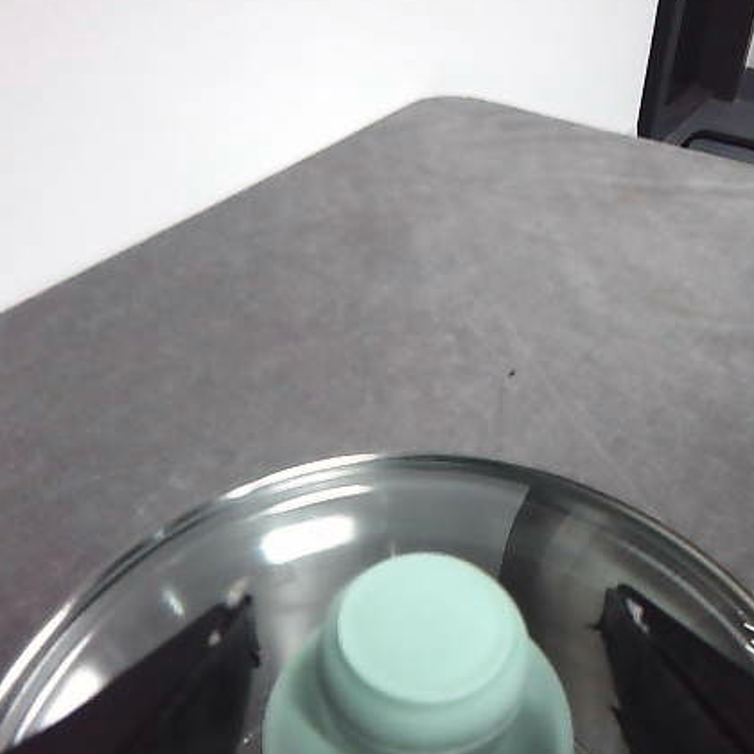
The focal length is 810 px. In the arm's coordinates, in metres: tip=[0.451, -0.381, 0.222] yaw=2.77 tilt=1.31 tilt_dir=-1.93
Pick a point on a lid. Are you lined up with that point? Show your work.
Lid: at (295, 534)
Where the gripper would land if lowered straight down: (436, 615)
Error right in the image ≈ -0.034 m
Error up in the image ≈ 0.061 m
Image right, in the arm's axes = (cos(yaw), sin(yaw)) = (cos(2.77), sin(2.77)) = (-0.932, 0.363)
Image up, in the arm's axes = (-sin(yaw), cos(yaw)) = (-0.363, -0.932)
Move = error right · image right + error up · image up = -0.034 · (-0.932, 0.363) + 0.061 · (-0.363, -0.932) = (0.010, -0.069) m
Target = tip + move = (0.451, -0.381) + (0.010, -0.069) = (0.461, -0.450) m
Length of the move = √(0.010² + (-0.069)²) = 0.070 m
Lined up (within 0.02 m)? 0.070 ≥ 0.02, so no
